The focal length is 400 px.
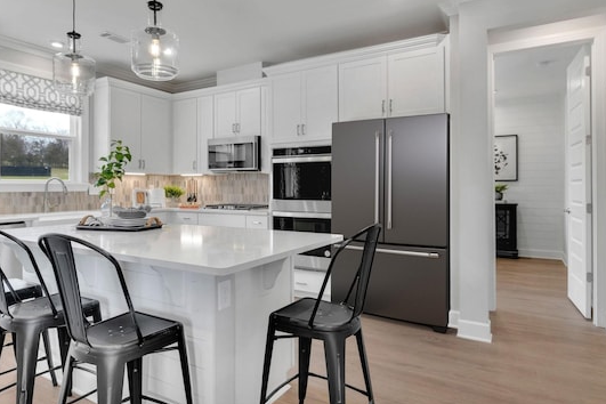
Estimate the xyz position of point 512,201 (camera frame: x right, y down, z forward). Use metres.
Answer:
(3.50, -0.02, 6.97)

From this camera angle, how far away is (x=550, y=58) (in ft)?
16.5

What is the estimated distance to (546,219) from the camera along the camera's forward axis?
6.75 meters

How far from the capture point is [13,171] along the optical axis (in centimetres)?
409

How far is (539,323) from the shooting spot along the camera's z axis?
3.66 metres

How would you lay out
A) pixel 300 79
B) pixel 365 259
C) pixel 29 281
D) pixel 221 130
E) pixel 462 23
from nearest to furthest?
pixel 365 259, pixel 29 281, pixel 462 23, pixel 300 79, pixel 221 130

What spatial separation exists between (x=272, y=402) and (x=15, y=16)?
12.7ft

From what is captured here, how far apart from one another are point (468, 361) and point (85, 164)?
4475 mm

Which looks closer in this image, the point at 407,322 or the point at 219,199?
the point at 407,322

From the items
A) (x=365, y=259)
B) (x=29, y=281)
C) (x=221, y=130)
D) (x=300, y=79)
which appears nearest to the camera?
(x=365, y=259)

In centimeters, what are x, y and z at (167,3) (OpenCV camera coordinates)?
(-114, -166, 326)

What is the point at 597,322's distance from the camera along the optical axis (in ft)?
11.7

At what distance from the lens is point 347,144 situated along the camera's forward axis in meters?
3.74

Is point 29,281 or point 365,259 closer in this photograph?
point 365,259

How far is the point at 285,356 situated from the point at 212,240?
0.85 metres

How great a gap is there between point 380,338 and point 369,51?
8.40 ft

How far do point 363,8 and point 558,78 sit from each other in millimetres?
3914

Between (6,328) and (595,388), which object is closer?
(6,328)

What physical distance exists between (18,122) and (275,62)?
2922 millimetres

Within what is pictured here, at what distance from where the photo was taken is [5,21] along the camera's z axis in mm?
3536

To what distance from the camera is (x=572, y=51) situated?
4830 millimetres

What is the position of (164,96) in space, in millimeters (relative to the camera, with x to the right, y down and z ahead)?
(-1884, -1440, 5354)

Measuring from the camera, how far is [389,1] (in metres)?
3.38
